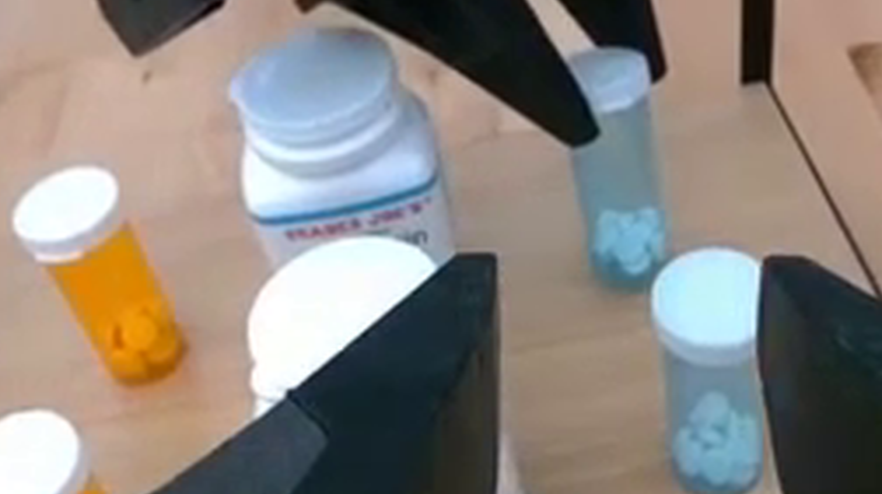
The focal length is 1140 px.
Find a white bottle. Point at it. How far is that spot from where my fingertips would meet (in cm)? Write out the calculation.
Where the fingertips would meet: pixel (624, 320), depth ≈ 11.0 cm
White bottle: pixel (344, 159), depth ≈ 26.9 cm
Ahead = object depth - fingertip depth = 26.9 - 11.0 = 15.9 cm
Right of the fingertips ≈ -5.1 cm
Down from the fingertips ≈ -1.0 cm
Distance = √(ahead² + right² + down²) = √(15.9² + (-5.1)² + (-1.0)²) = 16.7 cm
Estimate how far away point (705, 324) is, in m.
0.230
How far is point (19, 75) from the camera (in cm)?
51.8
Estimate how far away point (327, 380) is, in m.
0.078
